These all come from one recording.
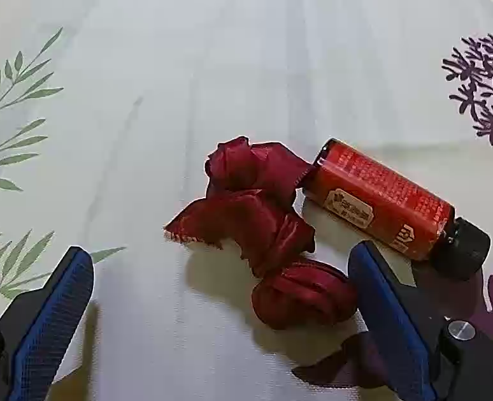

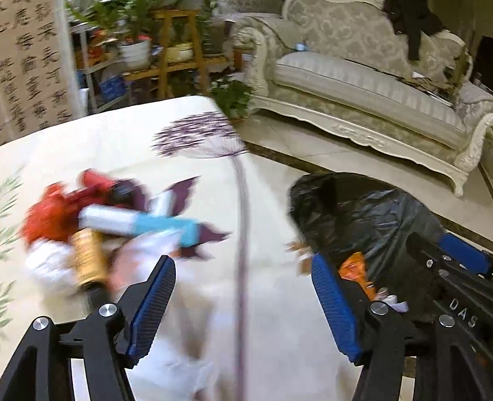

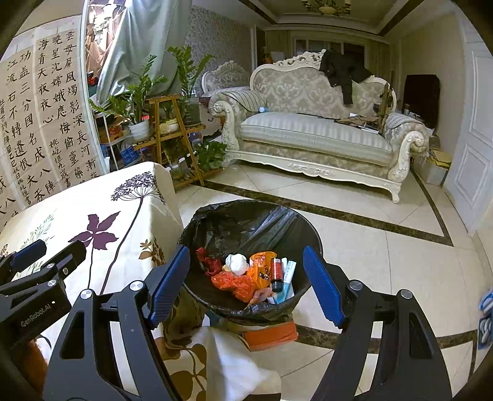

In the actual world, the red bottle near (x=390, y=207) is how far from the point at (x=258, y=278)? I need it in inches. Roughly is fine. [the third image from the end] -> roughly 2 inches
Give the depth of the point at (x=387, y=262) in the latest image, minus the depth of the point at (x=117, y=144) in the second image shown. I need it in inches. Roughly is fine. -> 21 inches
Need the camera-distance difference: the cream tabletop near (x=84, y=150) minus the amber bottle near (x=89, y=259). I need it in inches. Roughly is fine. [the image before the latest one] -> roughly 5 inches
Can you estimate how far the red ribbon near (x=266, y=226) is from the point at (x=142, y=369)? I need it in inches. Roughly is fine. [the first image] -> roughly 2 inches
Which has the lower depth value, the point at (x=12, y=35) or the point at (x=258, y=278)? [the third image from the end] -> the point at (x=258, y=278)
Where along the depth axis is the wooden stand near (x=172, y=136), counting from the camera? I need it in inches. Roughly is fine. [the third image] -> roughly 48 inches
